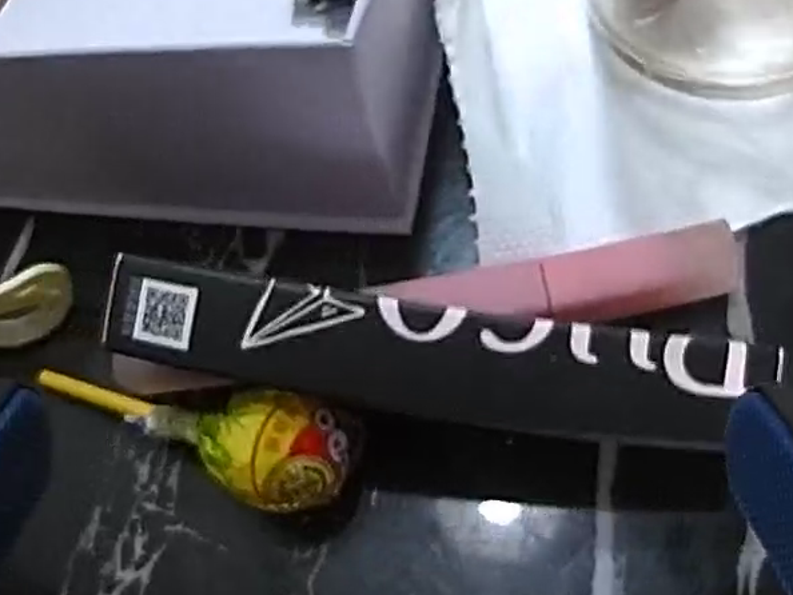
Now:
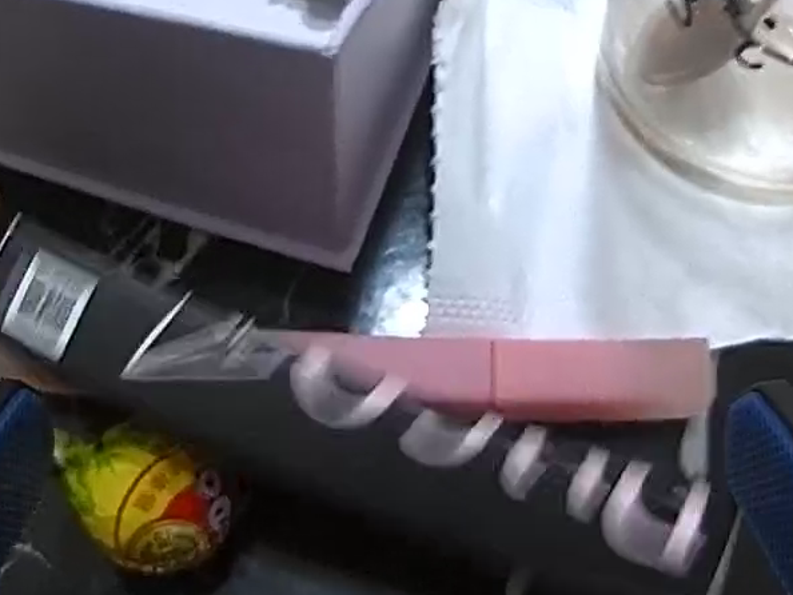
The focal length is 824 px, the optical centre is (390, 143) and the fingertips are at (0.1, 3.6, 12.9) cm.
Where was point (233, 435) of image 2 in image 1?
[334, 383]
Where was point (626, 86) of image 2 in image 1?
[617, 25]
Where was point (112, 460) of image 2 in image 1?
[239, 418]
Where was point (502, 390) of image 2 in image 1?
[557, 299]
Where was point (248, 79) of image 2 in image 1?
[284, 87]
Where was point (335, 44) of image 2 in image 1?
[350, 39]
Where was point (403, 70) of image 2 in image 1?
[418, 53]
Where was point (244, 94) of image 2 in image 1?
[283, 100]
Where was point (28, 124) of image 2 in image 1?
[104, 174]
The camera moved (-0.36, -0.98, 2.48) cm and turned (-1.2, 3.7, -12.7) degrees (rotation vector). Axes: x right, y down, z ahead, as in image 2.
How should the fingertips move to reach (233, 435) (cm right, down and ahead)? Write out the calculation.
Match in image 1: (334, 383)
Lens distortion: too large to triangulate
Depth by eye: about 10.8 cm
Right of the camera: about -2.2 cm
Down from the camera: about 4.1 cm
Offset = (right, down, depth) - fingertips = (-2.2, 4.1, 10.8) - (0.1, 3.6, 12.9) = (-2.3, 0.5, -2.1) cm
If I closed now, would that point be between the fingertips? maybe
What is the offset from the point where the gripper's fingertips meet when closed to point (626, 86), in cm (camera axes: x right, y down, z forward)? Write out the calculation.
Match in image 1: (617, 25)
Lens distortion: small
Without the rotation = (617, 25) rotated by (1.2, -3.7, 12.7) degrees = (583, 56)
Disparity in x = 583 - 626 = -43 px
Pixels from centre = 583 - 390 = 193 px
Depth = (focal length * move right - pixels from centre * move ahead) / disparity = (824 * (-0.36) - 193 * 2.48) / (-43) = (-296.64 - 478.64) / (-43) = -775.28 / (-43) = 18.0 cm
Right of the camera: about 5.3 cm
Down from the camera: about -1.3 cm
Offset = (right, down, depth) - fingertips = (5.3, -1.3, 18.0) - (0.1, 3.6, 12.9) = (5.2, -4.9, 5.1) cm
If I closed now, would that point be between the fingertips? no
